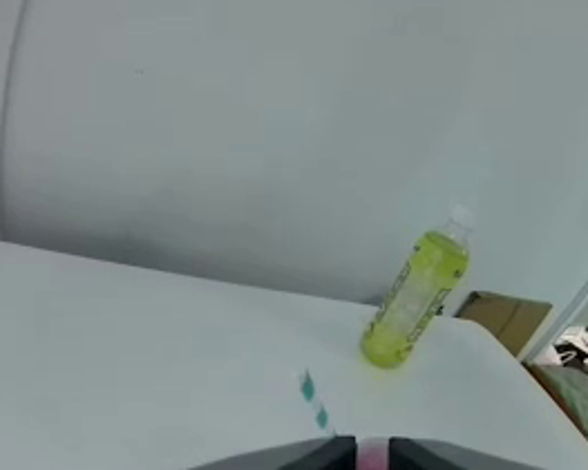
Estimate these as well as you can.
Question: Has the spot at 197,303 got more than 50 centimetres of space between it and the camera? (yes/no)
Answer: no

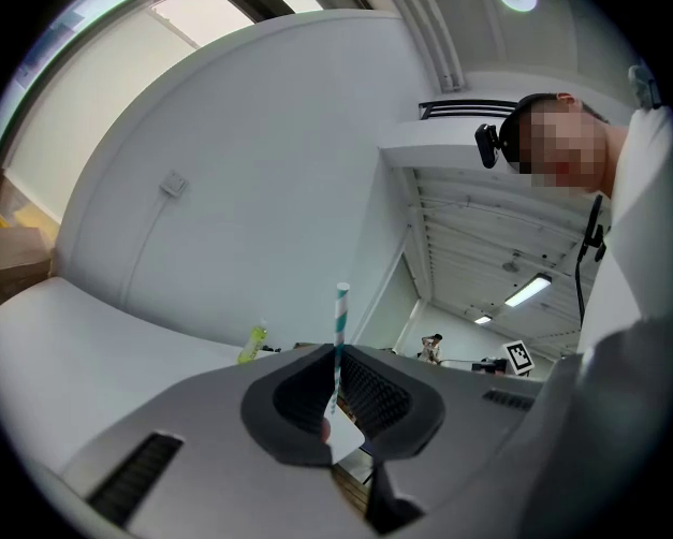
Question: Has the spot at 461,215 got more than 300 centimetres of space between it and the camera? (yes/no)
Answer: no

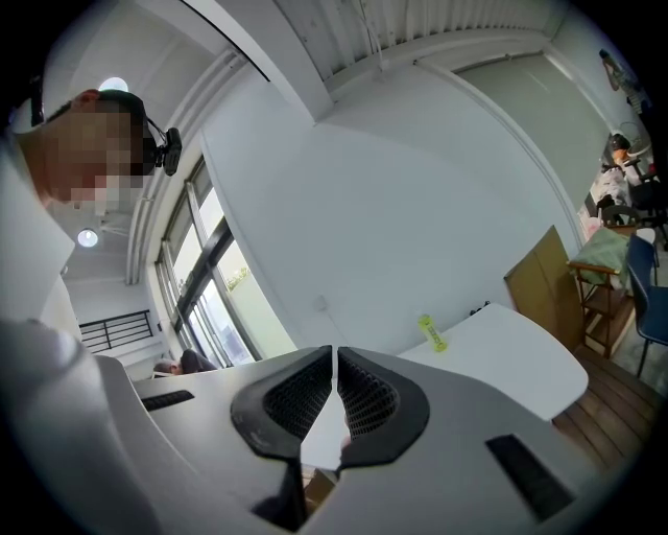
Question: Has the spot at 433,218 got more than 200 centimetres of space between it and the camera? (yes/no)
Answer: no

